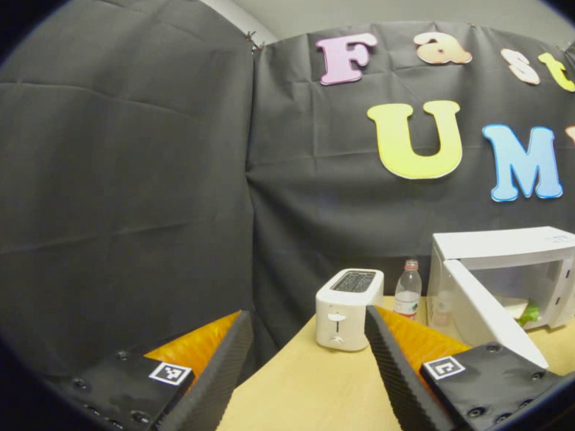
nearest to cam (point 124,323|point 189,46):
Point 124,323.
lens-to-point 470,100 distance:
593mm.
point 363,110 vs point 496,147 depth delta:
245mm.
point 447,135 depth estimate:
644mm.
point 250,292 z-depth:
890mm.
point 124,323 distance from point 496,147:
1352mm.
real distance point 250,292 to point 363,110:
932mm.
